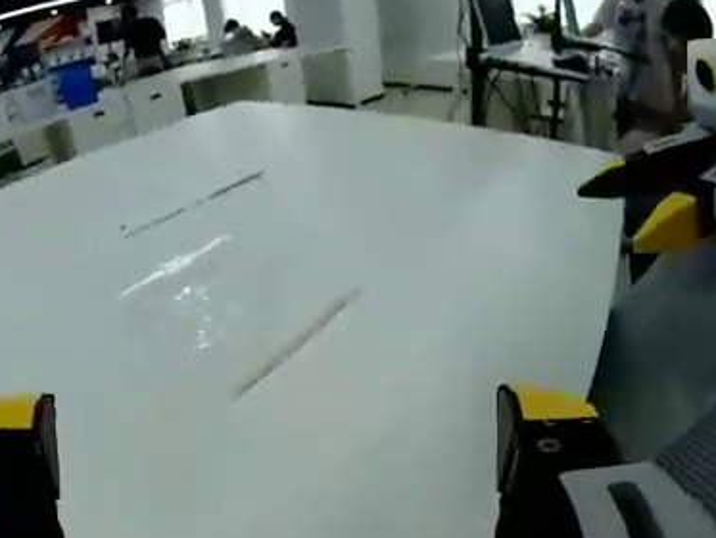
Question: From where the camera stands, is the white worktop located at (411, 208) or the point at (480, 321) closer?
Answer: The point at (480, 321)

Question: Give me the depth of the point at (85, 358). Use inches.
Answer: 12.4 in

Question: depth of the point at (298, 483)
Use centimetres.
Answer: 24.0 cm

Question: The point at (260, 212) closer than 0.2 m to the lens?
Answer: No

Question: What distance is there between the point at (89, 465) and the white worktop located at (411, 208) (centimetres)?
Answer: 47.9 cm

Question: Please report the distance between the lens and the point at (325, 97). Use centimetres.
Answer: 453.5 cm

